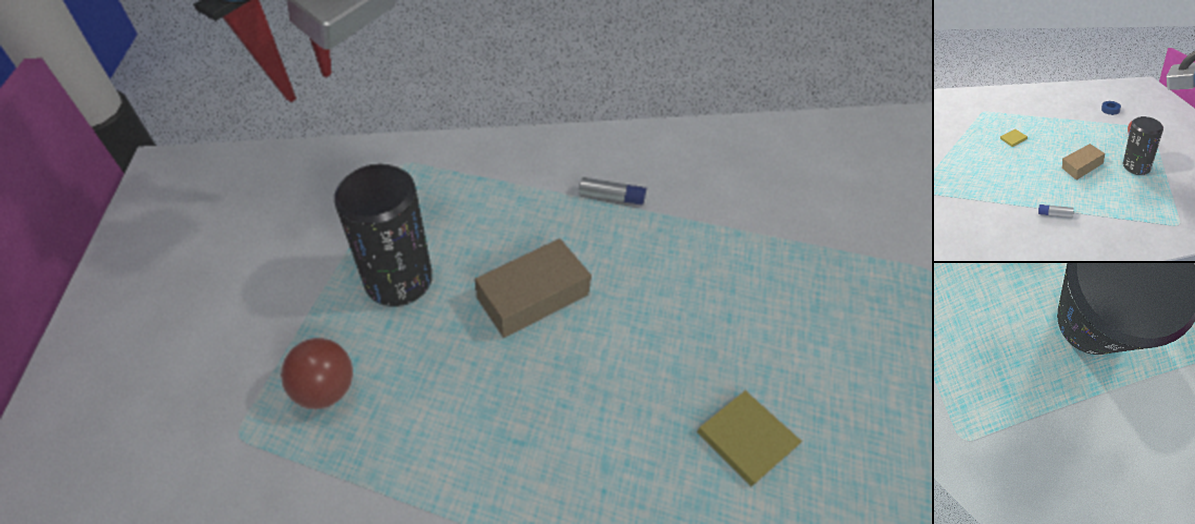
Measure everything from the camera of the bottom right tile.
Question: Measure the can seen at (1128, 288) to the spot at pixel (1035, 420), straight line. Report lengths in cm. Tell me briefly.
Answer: Somewhere around 15.6 cm.

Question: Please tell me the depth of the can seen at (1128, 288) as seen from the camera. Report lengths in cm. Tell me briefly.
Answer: Somewhere near 11.1 cm.

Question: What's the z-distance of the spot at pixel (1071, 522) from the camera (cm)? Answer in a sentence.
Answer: It's roughly 25.3 cm from the lens.

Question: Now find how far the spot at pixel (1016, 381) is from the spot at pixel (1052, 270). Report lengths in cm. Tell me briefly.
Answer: About 10.4 cm apart.

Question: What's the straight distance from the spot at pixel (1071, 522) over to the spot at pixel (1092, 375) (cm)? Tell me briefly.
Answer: Straight line: 14.9 cm.

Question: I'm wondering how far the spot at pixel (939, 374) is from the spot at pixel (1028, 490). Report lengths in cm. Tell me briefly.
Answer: Just about 13.9 cm.

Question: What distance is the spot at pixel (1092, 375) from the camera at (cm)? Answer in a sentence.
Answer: It's roughly 23.7 cm from the lens.

